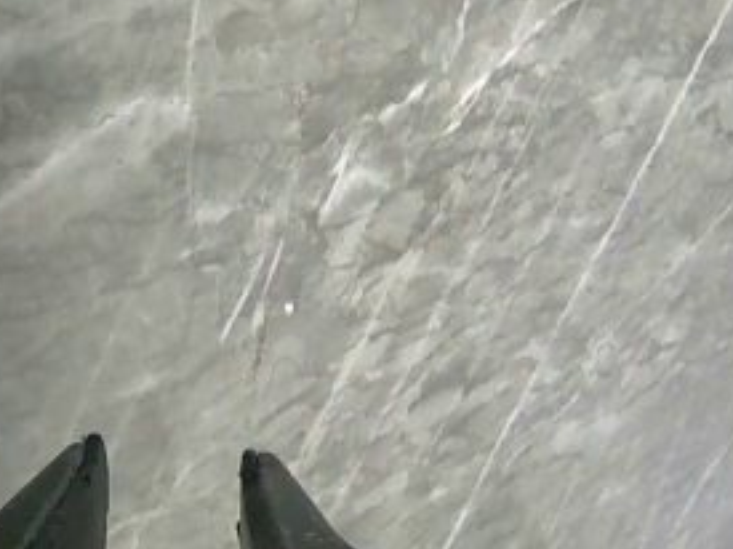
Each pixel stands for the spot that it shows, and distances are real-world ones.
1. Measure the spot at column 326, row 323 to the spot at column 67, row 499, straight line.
Approx. 18.1 centimeters.
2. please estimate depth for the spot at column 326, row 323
Approx. 29.3 centimeters.
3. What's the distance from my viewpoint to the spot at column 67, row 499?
Approx. 11.3 centimeters.
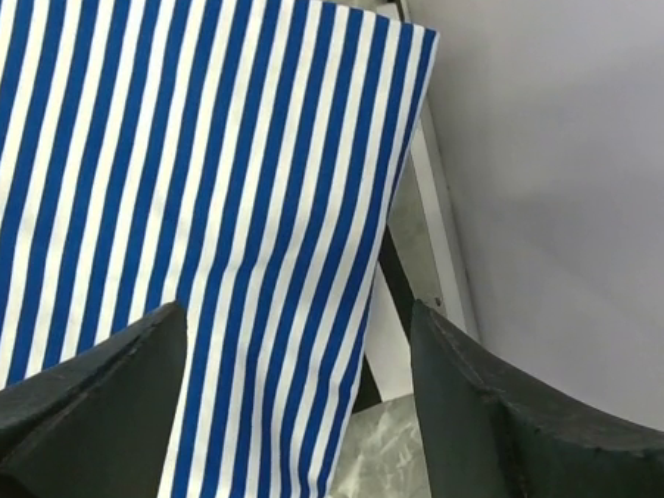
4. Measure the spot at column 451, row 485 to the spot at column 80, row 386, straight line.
Approx. 6.6 centimeters.
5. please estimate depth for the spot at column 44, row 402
Approx. 8.2 centimeters.
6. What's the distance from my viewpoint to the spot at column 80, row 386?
Approx. 8.9 centimeters.
